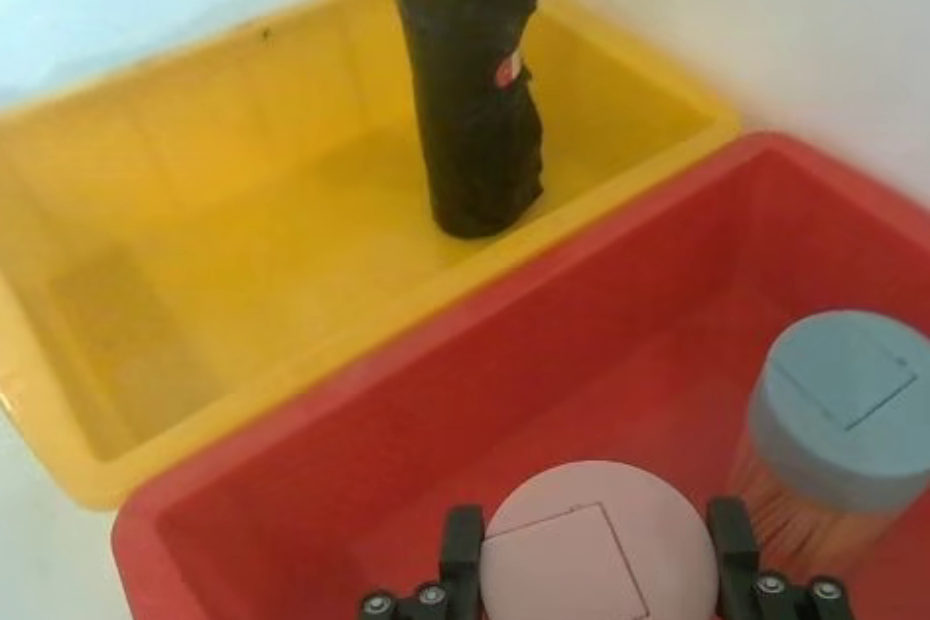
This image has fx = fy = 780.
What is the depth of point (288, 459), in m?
0.19
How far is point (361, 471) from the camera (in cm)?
21.6
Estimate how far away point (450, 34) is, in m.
0.23
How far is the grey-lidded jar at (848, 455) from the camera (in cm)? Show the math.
True size: about 4.4 cm
Edges: (763, 370), (904, 510)
Size in pixels = sqrt((904 - 763)^2 + (510 - 370)^2) = 199 px
Distance from the camera = focal length * true size / size in pixels = 780 * 4.4 / 199 = 17.2 cm
